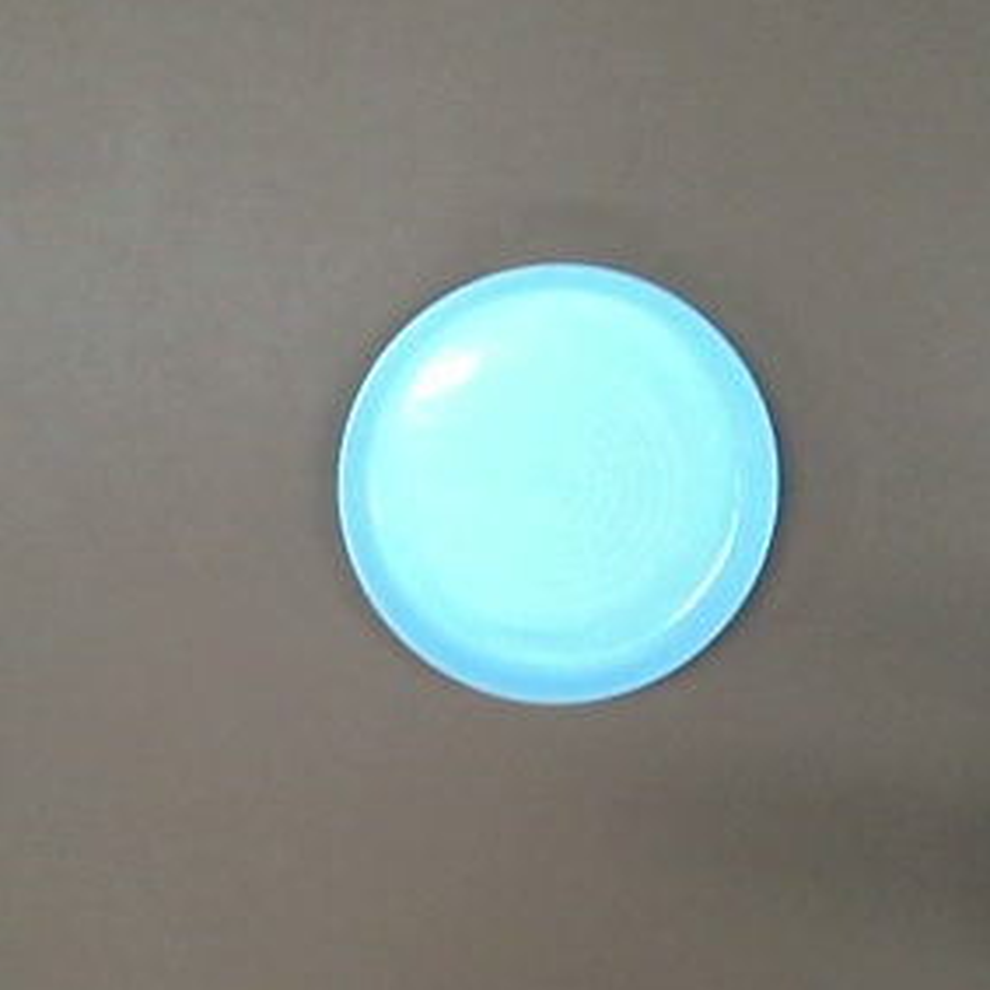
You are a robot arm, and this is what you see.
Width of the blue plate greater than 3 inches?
Yes.

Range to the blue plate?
23.1 inches.

